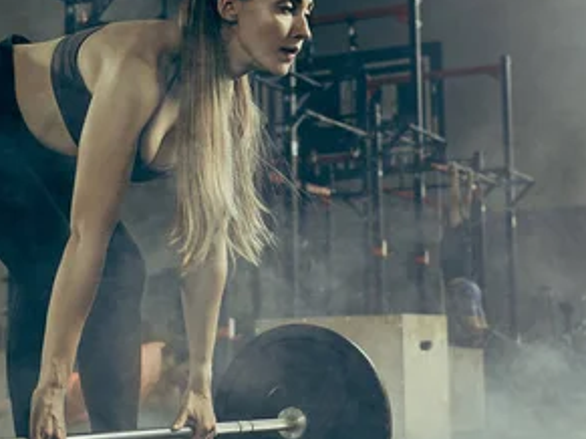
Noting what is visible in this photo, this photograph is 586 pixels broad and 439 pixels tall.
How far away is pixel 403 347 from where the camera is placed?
4.16 metres

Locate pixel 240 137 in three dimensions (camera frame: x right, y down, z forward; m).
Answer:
(-0.08, -0.13, 1.72)

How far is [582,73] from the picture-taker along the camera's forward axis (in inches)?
349

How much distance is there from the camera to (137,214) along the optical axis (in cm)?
574

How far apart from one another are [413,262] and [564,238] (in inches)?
93.5

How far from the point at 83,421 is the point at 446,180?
5.96 metres

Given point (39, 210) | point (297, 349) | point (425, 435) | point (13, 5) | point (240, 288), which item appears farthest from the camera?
point (13, 5)

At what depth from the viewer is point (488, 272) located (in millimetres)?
8382

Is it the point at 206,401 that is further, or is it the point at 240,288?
the point at 240,288

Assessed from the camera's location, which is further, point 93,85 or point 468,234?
point 468,234

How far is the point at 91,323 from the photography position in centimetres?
162

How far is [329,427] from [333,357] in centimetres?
13

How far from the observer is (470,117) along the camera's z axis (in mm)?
9246

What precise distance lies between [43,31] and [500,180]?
3204 mm

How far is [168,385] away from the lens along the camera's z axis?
4088mm

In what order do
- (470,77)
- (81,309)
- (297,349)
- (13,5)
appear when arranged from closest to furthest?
1. (81,309)
2. (297,349)
3. (13,5)
4. (470,77)

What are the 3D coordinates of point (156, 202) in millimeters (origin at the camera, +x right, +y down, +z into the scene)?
(-725, -89, 5783)

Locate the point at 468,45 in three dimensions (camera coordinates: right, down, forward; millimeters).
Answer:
(1507, -1494, 9291)

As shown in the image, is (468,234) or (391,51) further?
(468,234)

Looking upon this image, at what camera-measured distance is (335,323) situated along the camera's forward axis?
4.31 m

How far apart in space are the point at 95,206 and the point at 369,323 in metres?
2.95

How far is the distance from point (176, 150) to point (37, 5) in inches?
225

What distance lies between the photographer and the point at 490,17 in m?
9.26
